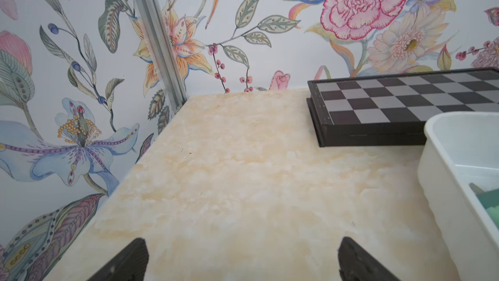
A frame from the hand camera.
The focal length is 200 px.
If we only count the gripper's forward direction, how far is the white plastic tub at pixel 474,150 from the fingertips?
The white plastic tub at pixel 474,150: 13 cm.

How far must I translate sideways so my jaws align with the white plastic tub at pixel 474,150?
About 26 cm to the right.

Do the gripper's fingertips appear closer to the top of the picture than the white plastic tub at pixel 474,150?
No.

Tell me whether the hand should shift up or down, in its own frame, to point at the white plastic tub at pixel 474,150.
Go down.

